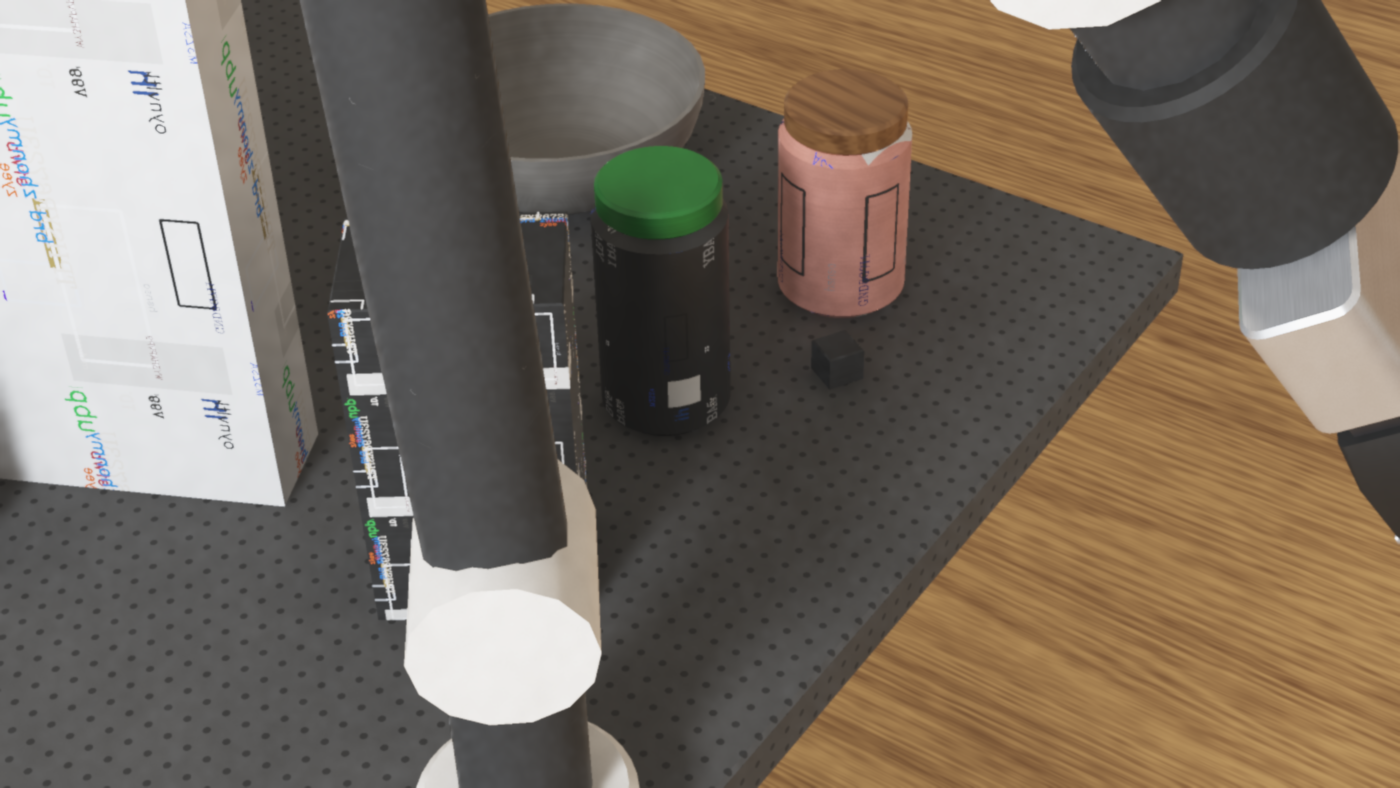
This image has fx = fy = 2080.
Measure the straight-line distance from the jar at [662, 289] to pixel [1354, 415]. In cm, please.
40.4 centimetres.
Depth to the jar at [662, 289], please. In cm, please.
97.4 centimetres.
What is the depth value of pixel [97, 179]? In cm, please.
89.4 centimetres.
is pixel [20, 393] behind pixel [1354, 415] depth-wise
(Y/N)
Y.
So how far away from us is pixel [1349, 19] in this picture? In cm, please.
318.0 centimetres.
